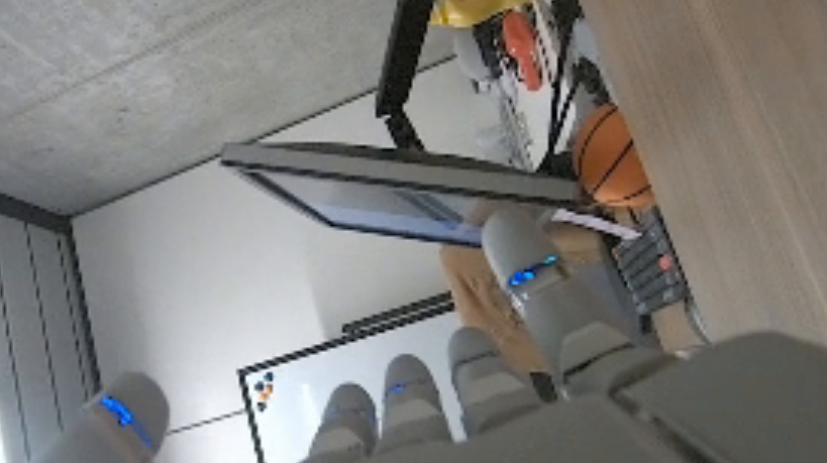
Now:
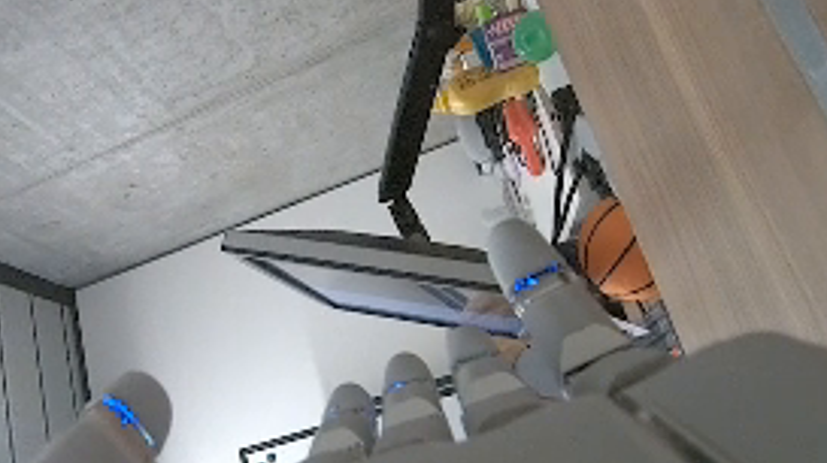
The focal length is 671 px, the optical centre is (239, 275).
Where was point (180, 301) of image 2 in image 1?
[176, 224]
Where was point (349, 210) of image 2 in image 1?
[346, 126]
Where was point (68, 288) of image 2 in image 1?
[62, 216]
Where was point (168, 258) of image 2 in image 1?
[164, 183]
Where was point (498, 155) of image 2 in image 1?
[495, 72]
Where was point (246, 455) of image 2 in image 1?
[244, 375]
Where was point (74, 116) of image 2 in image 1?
[64, 37]
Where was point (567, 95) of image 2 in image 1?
[568, 0]
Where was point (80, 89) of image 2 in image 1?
[69, 8]
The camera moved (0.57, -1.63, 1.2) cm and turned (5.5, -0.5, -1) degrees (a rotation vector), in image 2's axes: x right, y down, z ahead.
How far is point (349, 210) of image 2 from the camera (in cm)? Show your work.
In image 1: (346, 126)
Lens distortion: small, but non-square pixels can throw off triangulation
Estimated depth ~ 241.4 cm
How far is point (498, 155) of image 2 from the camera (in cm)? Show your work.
In image 1: (495, 72)
Lens distortion: small, but non-square pixels can throw off triangulation
Estimated depth ~ 200.6 cm
